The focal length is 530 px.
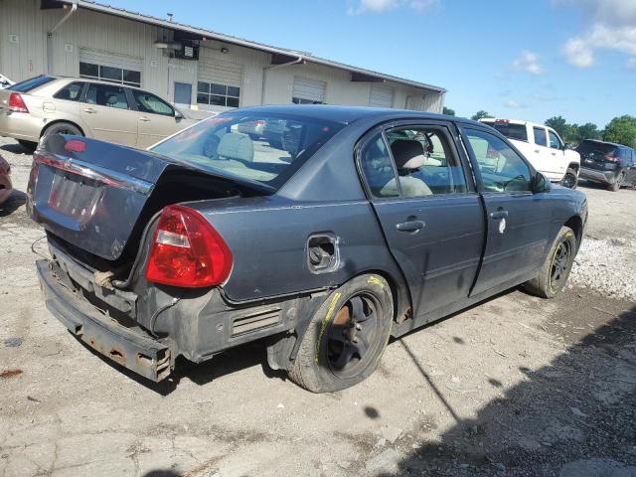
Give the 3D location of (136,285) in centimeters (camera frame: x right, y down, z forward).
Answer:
(-90, 24, 264)

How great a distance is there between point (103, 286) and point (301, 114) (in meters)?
1.68

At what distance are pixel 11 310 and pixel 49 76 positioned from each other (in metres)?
8.43

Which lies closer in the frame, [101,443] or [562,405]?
[101,443]

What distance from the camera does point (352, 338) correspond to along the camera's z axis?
3314 millimetres

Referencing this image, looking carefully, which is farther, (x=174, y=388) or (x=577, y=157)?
(x=577, y=157)

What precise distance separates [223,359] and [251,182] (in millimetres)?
1356

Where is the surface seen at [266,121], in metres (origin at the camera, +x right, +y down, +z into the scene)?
(-0.35, -0.80, 3.62)

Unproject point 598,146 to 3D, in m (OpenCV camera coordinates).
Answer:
(10.33, -3.38, 19.53)

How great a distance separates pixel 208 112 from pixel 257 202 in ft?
54.5

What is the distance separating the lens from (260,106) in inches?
161

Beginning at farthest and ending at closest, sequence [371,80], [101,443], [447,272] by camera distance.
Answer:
1. [371,80]
2. [447,272]
3. [101,443]

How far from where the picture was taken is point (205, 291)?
8.16 feet

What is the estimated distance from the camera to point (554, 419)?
3.25 metres

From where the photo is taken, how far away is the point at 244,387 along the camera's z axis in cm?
326

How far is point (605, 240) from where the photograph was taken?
9.13 meters

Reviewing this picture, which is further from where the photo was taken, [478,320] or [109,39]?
[109,39]

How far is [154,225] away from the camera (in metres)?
2.56

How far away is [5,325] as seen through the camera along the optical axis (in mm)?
3689

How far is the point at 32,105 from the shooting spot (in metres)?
10.0

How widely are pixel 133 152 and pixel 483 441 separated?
245 cm

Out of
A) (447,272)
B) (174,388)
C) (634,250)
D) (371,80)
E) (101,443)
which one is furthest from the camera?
(371,80)

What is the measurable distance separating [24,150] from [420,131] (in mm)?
10976
